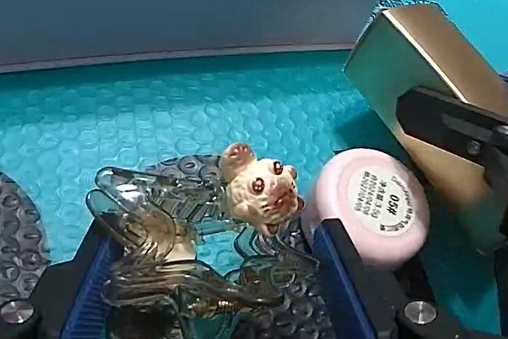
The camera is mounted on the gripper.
Which one's nearer, the little animal-head charm or the round pink compact at column 366, row 190?
Answer:
The little animal-head charm, by the look of it.
the little animal-head charm broader than 4 centimetres
Answer:
No.
